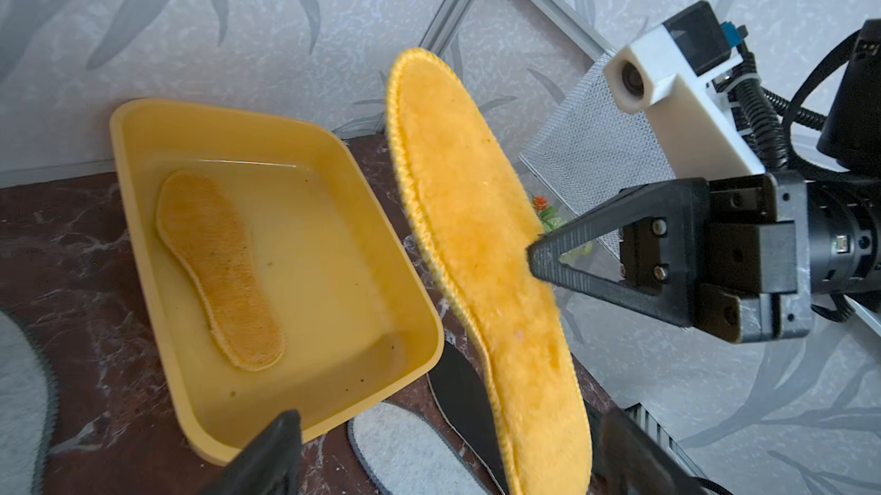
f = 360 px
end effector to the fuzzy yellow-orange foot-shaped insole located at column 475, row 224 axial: 8.3 centimetres
